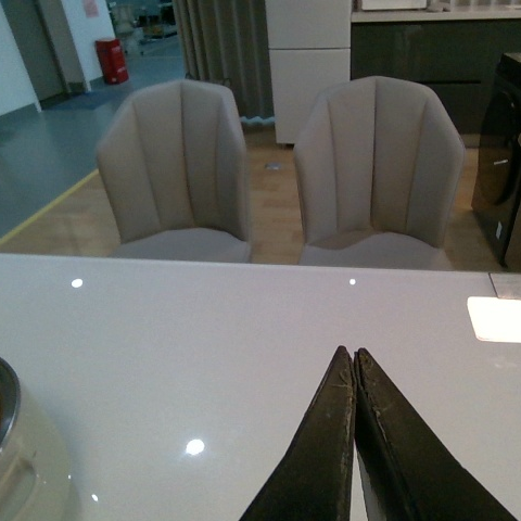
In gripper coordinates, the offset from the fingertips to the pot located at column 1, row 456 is twenty-four centimetres to the left, twenty-one centimetres down and thirteen centimetres forward.
